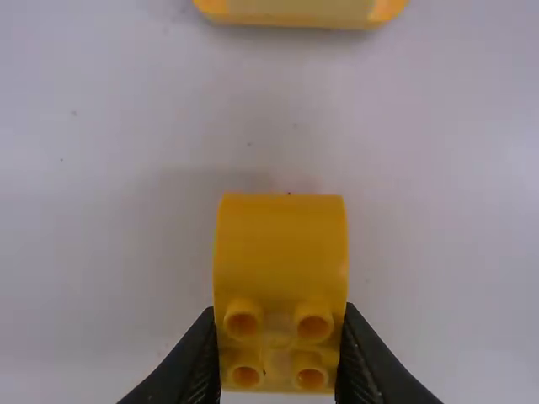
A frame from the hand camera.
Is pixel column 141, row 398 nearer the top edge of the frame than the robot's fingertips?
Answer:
no
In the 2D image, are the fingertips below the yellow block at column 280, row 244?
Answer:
yes
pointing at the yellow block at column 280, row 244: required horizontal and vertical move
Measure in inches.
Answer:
right: 0 inches, up: 1 inch
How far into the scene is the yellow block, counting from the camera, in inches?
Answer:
3 inches
